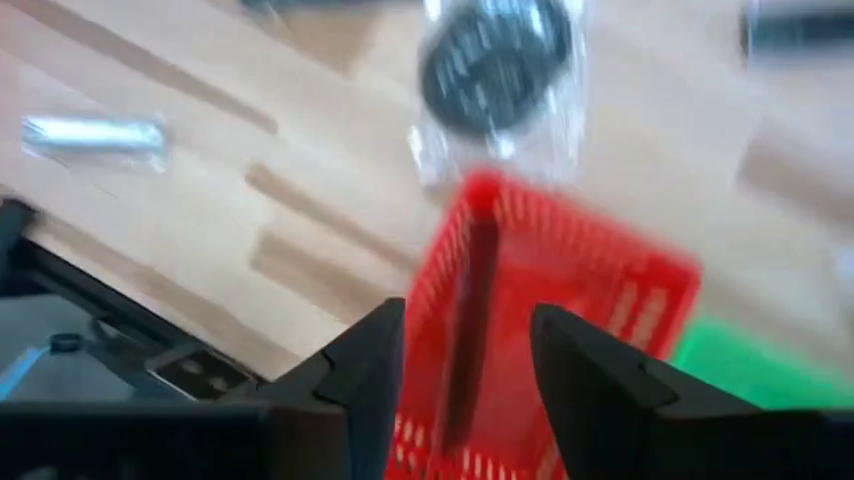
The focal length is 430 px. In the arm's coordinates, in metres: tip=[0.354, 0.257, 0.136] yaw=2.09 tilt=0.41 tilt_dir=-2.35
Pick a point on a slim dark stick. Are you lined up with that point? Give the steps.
Slim dark stick: pixel (475, 315)
Going straight down, the gripper lands at: (473, 281)
Error right in the image: about 0.000 m
Error up in the image: about -0.020 m
Image right, in the arm's axes = (cos(yaw), sin(yaw)) = (cos(2.09), sin(2.09)) = (-0.496, 0.868)
Image up, in the arm's axes = (-sin(yaw), cos(yaw)) = (-0.868, -0.496)
Move = error right * image right + error up * image up = 0.000 * (-0.496, 0.868) + (-0.020) * (-0.868, -0.496) = (0.017, 0.010) m
Target = tip + move = (0.354, 0.257) + (0.017, 0.010) = (0.371, 0.267) m
Length of the move = sqrt(0.017^2 + 0.010^2) = 0.01972 m
Lined up (within 0.02 m)? 0.01972 < 0.02, so yes
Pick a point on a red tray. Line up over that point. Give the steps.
Red tray: pixel (589, 294)
Going straight down, the gripper lands at: (473, 281)
Error right in the image: about 0.064 m
Error up in the image: about -0.007 m
Image right, in the arm's axes = (cos(yaw), sin(yaw)) = (cos(2.09), sin(2.09)) = (-0.496, 0.868)
Image up, in the arm's axes = (-sin(yaw), cos(yaw)) = (-0.868, -0.496)
Move = error right * image right + error up * image up = 0.064 * (-0.496, 0.868) + (-0.007) * (-0.868, -0.496) = (-0.026, 0.059) m
Target = tip + move = (0.354, 0.257) + (-0.026, 0.059) = (0.328, 0.316) m
Length of the move = sqrt((-0.026)^2 + 0.059^2) = 0.064 m
Lined up before the move (within 0.02 m)? 0.064 >= 0.02, so no
